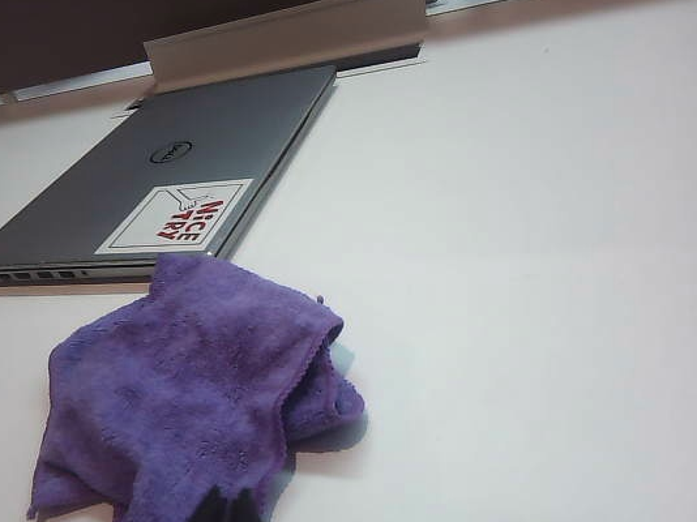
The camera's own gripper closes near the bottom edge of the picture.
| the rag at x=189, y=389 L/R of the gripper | Left |
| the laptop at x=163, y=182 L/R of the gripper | Left |
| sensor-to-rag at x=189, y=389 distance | 0.278 m |
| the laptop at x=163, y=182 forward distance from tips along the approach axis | 0.396 m |
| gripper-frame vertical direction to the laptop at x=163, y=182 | Down |
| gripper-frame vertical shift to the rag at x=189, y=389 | Down by 0.107 m |
